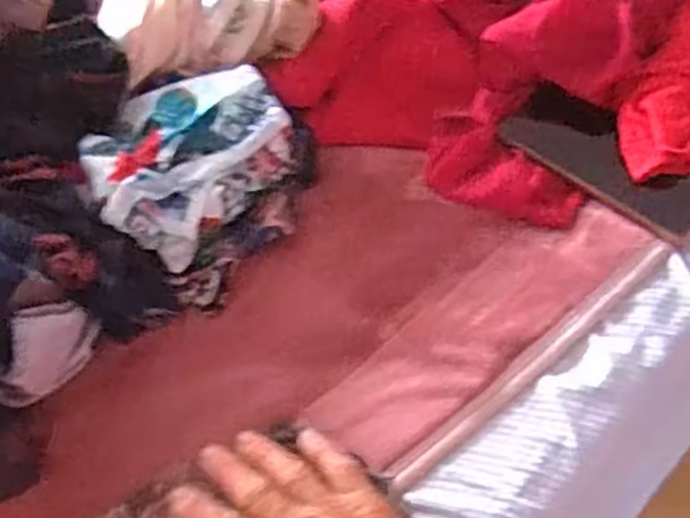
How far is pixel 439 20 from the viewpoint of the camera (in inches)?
26.45

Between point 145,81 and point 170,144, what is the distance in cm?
8.7

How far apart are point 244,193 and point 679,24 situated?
37.9 cm

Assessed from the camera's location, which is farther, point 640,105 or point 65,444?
point 640,105

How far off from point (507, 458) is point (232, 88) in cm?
33.5

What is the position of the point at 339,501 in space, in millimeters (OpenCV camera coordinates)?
(-3, 139, 465)

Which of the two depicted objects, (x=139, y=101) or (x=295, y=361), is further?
(x=139, y=101)

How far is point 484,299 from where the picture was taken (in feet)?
1.84

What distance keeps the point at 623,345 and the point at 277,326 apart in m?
0.24

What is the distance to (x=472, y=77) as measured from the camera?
0.66 m

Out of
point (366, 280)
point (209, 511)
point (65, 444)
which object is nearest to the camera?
point (209, 511)

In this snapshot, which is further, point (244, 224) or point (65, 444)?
point (244, 224)

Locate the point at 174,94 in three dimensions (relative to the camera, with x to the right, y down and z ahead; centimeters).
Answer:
(-13.0, -12.5, 61.9)

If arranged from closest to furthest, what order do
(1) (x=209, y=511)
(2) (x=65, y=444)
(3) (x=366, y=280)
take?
(1) (x=209, y=511), (2) (x=65, y=444), (3) (x=366, y=280)

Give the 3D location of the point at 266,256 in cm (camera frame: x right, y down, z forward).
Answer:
(-5.6, -0.2, 59.0)

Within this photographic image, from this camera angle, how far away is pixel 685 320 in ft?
1.80

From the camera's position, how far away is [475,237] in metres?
0.59

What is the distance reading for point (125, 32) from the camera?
0.64 metres

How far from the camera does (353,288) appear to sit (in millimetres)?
577

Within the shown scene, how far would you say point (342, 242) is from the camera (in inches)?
23.54

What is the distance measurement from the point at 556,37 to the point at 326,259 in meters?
0.26

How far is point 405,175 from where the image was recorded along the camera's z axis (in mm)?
628

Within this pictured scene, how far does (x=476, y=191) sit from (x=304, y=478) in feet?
0.83
